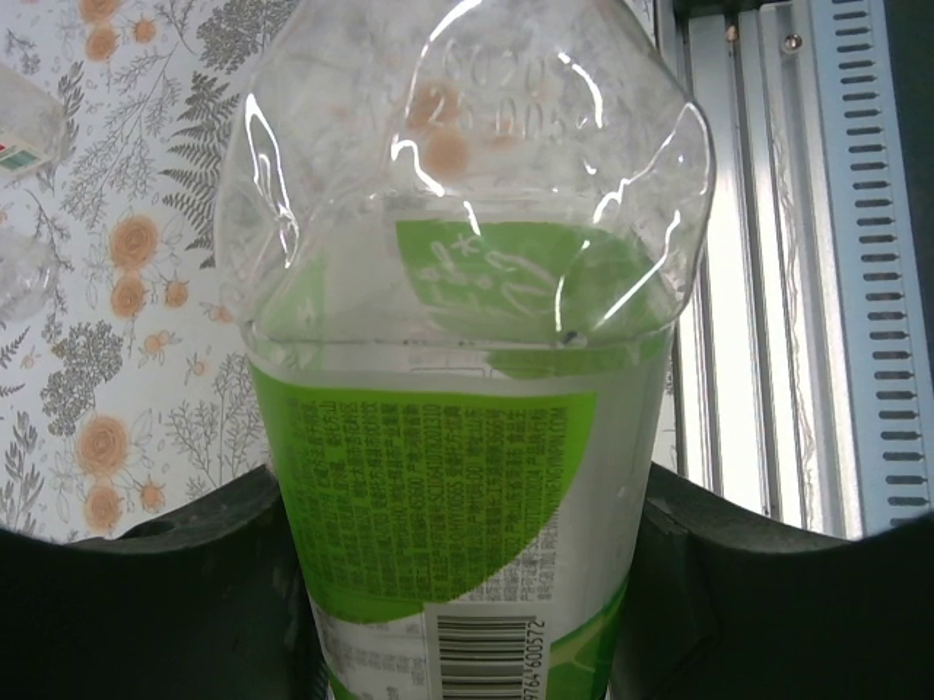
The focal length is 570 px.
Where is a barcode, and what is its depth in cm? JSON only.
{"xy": [482, 649], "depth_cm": 8.0}
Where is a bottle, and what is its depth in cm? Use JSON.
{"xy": [482, 565], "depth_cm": 7.4}
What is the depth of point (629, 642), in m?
0.090
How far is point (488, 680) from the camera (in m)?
0.083
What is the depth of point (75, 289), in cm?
41.8
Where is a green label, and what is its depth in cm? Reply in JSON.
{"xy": [416, 495], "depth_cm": 6.9}
